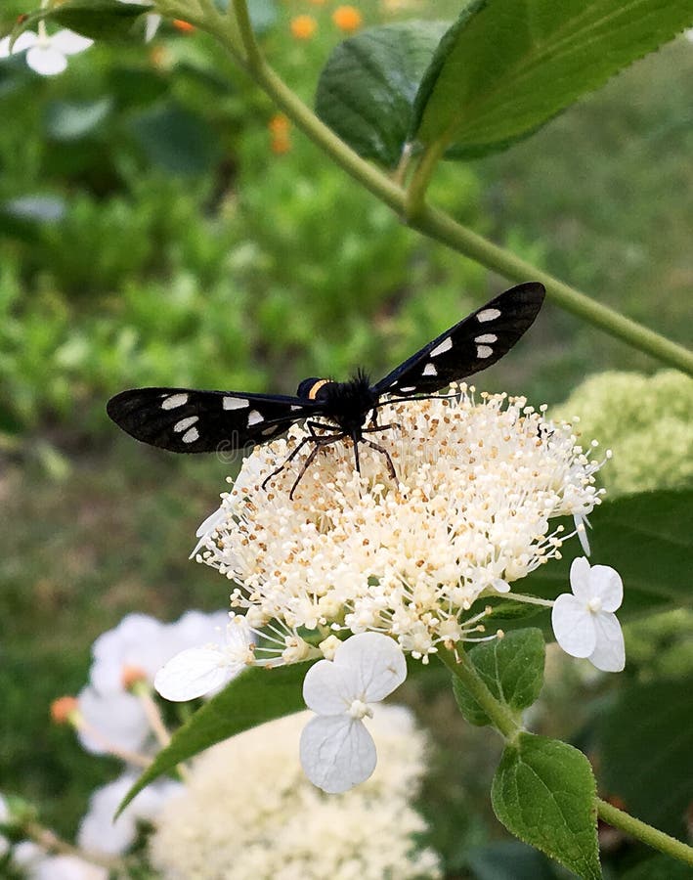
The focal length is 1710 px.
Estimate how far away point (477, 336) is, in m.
0.16
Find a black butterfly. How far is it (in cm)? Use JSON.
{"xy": [326, 396], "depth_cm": 15.8}
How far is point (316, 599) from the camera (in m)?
0.14
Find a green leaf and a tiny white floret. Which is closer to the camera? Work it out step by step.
Green leaf: pixel (230, 716), depth ≈ 15.8 cm
Tiny white floret: pixel (347, 707), depth ≈ 13.6 cm
Depths: 13.6 < 15.8
Closer: tiny white floret
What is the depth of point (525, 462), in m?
0.15
